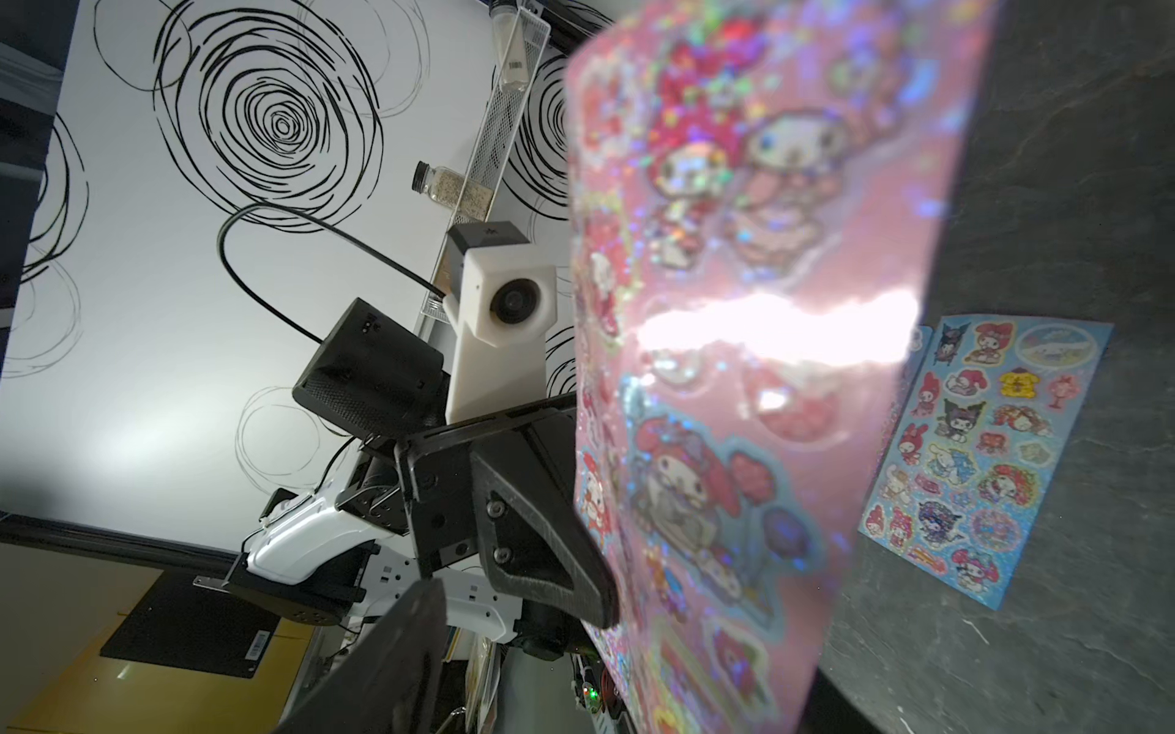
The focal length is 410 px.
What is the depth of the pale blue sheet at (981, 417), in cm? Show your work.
True size ≈ 17.1 cm
Endpoints: (920, 568), (1023, 316)
Size in pixels = √((1023 - 920)² + (568 - 316)²) = 272 px
Depth = focal length × true size / size in pixels = 410 × 17.1 / 272 = 25.8 cm
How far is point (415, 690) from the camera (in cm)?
8.0
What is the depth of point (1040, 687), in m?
0.218
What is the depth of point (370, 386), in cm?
22.1
